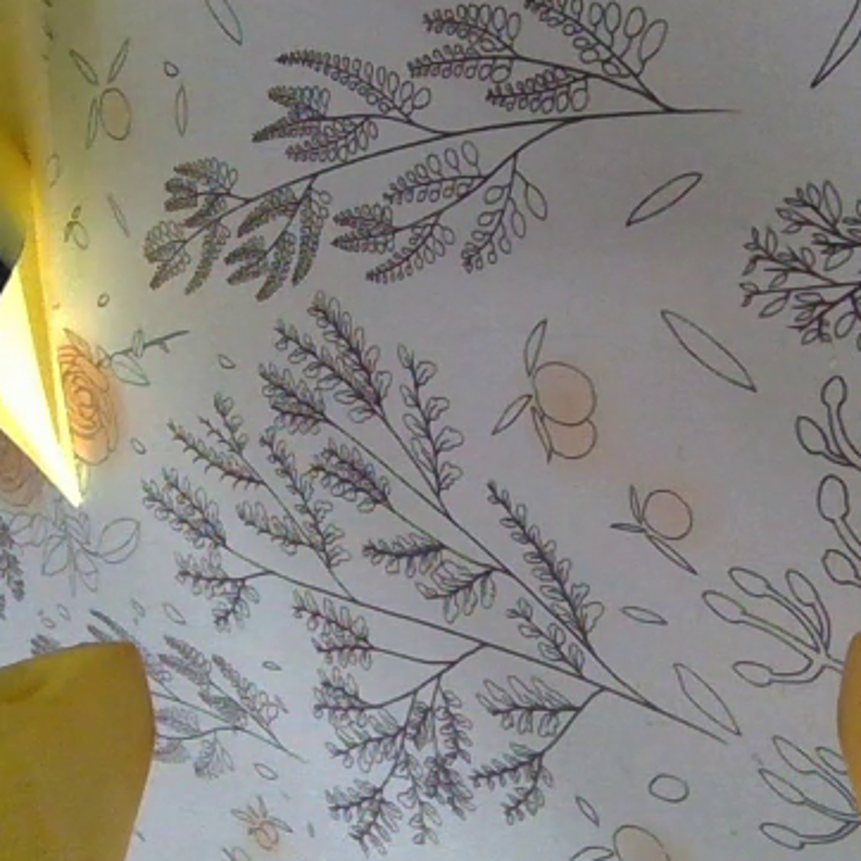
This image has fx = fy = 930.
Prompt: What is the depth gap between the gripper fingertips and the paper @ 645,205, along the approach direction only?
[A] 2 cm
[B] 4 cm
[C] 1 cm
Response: B

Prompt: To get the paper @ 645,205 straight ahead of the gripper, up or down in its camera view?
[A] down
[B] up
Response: B

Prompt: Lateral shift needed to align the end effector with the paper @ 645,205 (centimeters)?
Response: right 2 cm

